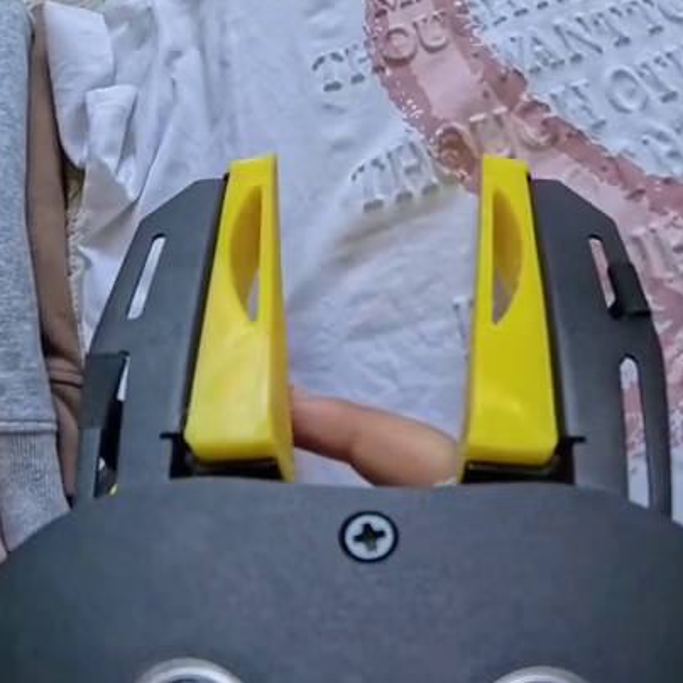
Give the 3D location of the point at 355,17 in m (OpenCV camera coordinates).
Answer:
(0.011, -0.336, 0.415)

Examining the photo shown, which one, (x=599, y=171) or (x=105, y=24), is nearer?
(x=599, y=171)

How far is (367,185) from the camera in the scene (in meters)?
0.391

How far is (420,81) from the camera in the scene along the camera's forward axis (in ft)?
1.262

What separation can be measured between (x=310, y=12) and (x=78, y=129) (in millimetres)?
351

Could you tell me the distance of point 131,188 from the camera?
496mm

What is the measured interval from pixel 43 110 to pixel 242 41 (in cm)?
32.9

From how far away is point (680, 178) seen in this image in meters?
0.303

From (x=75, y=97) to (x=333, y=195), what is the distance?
434 mm

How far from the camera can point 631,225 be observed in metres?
0.316

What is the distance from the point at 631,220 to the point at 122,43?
707 millimetres

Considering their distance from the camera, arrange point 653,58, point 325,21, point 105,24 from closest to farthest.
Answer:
point 653,58, point 325,21, point 105,24

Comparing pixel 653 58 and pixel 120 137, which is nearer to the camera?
pixel 653 58

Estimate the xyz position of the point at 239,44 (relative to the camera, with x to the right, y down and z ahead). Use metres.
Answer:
(-0.127, -0.332, 0.461)

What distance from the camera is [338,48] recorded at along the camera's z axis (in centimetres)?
41.8

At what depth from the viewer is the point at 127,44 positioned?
56.1cm

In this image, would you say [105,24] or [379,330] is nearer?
[379,330]

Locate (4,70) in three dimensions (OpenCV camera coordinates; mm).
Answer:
(-464, -315, 466)

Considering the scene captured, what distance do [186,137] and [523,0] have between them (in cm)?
39.9

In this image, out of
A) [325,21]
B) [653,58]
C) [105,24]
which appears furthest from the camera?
[105,24]

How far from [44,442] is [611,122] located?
0.631m

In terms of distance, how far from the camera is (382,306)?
38.3 centimetres

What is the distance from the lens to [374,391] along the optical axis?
383 mm
